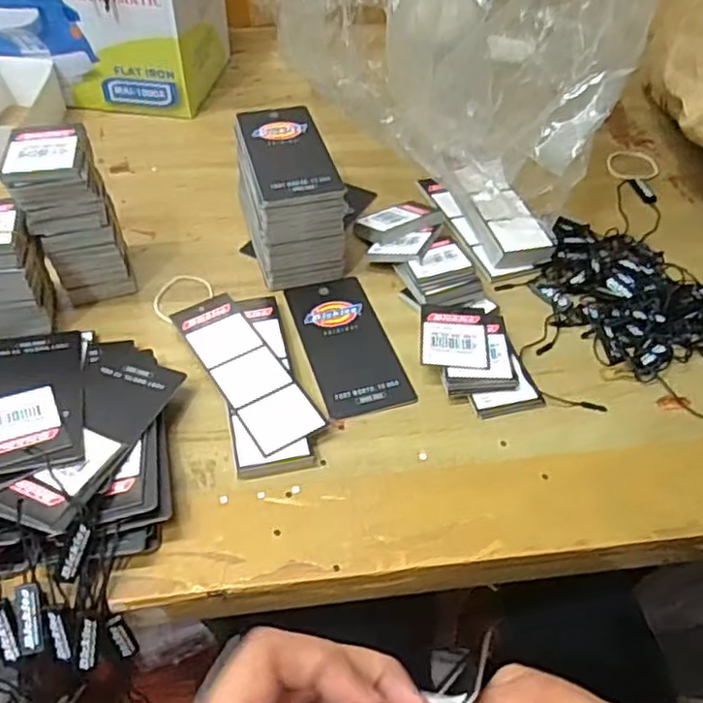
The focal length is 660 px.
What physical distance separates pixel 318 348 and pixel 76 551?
0.550ft

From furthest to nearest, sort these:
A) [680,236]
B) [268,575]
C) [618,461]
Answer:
[680,236] > [618,461] > [268,575]

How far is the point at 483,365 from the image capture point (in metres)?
0.361

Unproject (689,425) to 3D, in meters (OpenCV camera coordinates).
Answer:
(0.180, 0.039, 0.354)

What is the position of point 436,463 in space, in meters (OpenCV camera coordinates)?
(0.042, 0.056, 0.332)

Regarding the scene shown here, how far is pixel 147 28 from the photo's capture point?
516 mm

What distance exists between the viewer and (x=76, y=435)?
0.308m

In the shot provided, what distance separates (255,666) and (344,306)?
0.255 meters

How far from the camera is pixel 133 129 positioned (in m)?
0.553

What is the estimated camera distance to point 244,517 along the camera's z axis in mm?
310

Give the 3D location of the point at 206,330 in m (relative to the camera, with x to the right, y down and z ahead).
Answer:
(-0.083, -0.012, 0.382)

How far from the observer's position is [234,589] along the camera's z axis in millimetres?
289

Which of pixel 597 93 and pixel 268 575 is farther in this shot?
pixel 597 93

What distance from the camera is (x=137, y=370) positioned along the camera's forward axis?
1.154ft

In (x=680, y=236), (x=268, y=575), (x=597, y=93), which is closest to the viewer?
(x=268, y=575)

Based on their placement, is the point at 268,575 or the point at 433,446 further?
the point at 433,446

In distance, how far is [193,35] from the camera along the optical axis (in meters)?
0.545

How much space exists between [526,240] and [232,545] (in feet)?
0.886

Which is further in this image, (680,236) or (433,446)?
(680,236)

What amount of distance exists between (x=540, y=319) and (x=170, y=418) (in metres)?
0.224

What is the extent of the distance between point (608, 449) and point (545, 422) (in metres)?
0.034

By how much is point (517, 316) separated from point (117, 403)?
0.237m

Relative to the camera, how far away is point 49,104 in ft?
1.853
